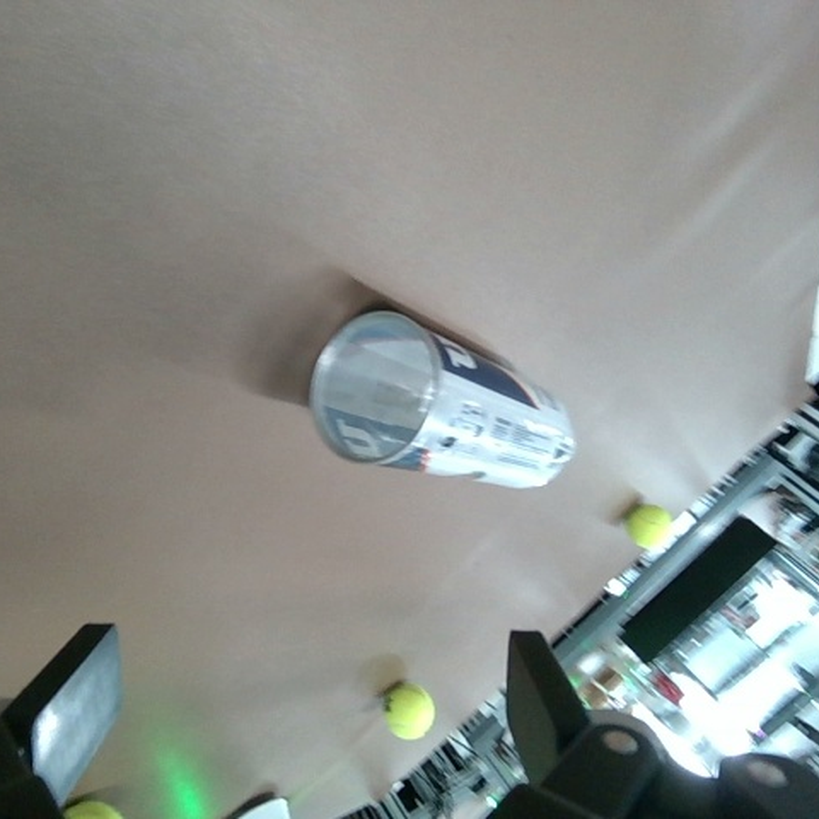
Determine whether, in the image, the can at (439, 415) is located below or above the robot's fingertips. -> In the image, the can at (439, 415) is above the robot's fingertips.
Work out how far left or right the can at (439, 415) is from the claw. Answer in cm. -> 5.0 centimeters right to line up with the can at (439, 415).
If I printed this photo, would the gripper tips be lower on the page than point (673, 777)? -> No.
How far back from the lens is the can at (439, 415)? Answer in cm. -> I'd estimate 31.4 centimeters.
